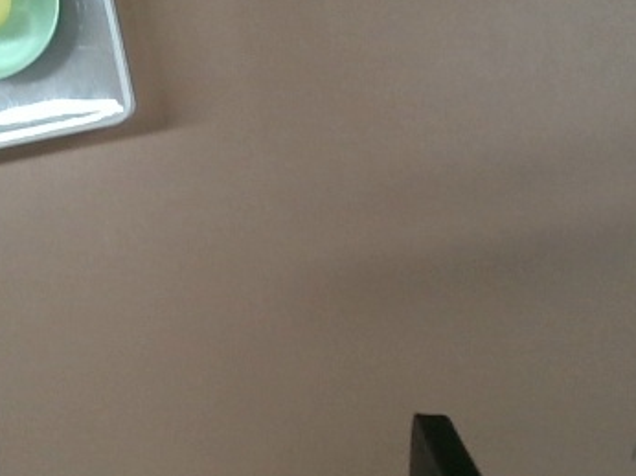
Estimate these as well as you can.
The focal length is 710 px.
- If I'm looking through this camera, how far away is the spot at pixel column 416, row 465? No need to be exact.
- 15 centimetres
- If I'm looking through this camera, how far away is the spot at pixel column 228, row 331? No need to be exact.
- 61 centimetres
- If I'm looking through this camera, how far away is the spot at pixel column 388, row 11? No need to be exact.
- 59 centimetres
- If I'm looking through this camera, how far away is the spot at pixel column 578, row 78? No need to be exact.
- 62 centimetres
- If I'm looking through this camera, how far away is the spot at pixel column 392, row 423? No need to be exact.
- 63 centimetres
